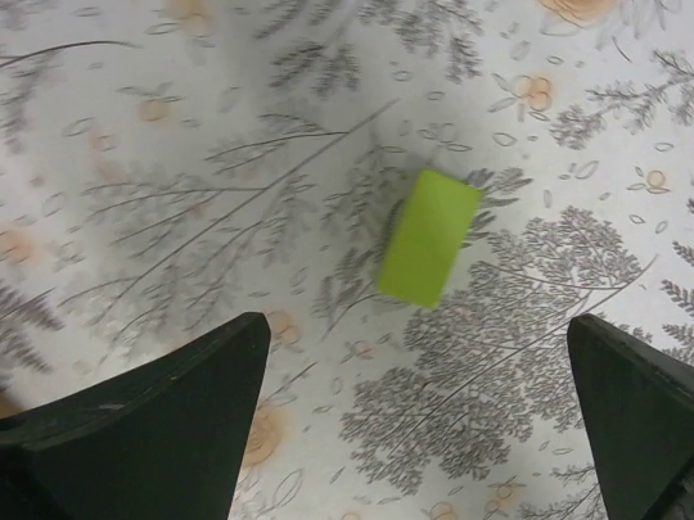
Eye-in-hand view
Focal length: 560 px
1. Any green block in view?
yep
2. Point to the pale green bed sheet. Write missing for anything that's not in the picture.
missing
